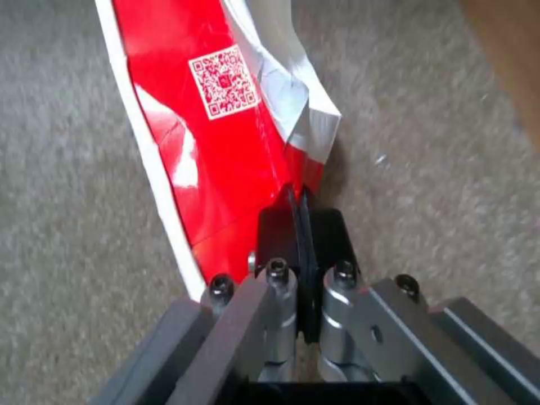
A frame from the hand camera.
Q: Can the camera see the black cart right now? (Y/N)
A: N.
Q: Range to pixel (190, 268) (centimetres)? Roughly is fine.
A: 13 cm.
Q: Camera-to-red wrapper at (214, 140) range (centimetres)? Roughly is fine.
A: 13 cm.
Q: Which one's nearer, pixel (160, 252) or pixel (43, 66)?
A: Pixel (160, 252).
